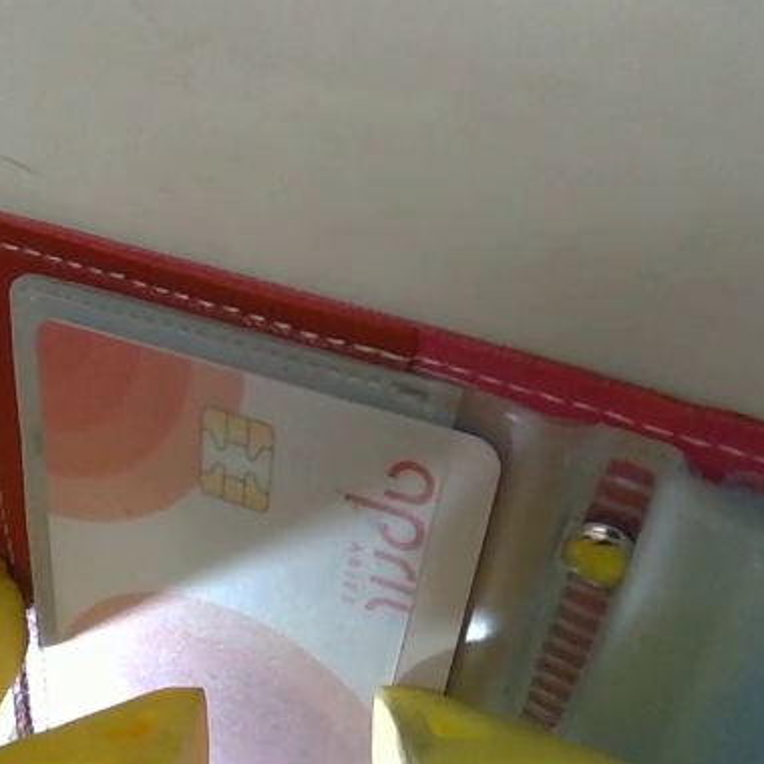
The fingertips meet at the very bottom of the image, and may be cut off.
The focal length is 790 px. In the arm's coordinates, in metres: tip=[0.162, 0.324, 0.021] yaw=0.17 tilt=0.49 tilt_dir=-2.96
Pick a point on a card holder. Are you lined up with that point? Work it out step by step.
Card holder: at (660, 523)
Spot straight below the gripper: (322, 687)
Offset right in the picture: about 0.033 m
Offset up in the picture: about 0.036 m
Picture right, in the arm's axes = (cos(yaw), sin(yaw)) = (cos(0.17), sin(0.17)) = (0.986, 0.169)
Picture up, in the arm's axes = (-sin(yaw), cos(yaw)) = (-0.169, 0.986)
Move = offset right * picture right + offset up * picture up = 0.033 * (0.986, 0.169) + 0.036 * (-0.169, 0.986) = (0.026, 0.041) m
Goal = tip + move = (0.162, 0.324) + (0.026, 0.041) = (0.188, 0.365) m
Distance to move = sqrt(0.026^2 + 0.041^2) = 0.049 m
Lined up (within 0.02 m)? 0.049 >= 0.02, so no
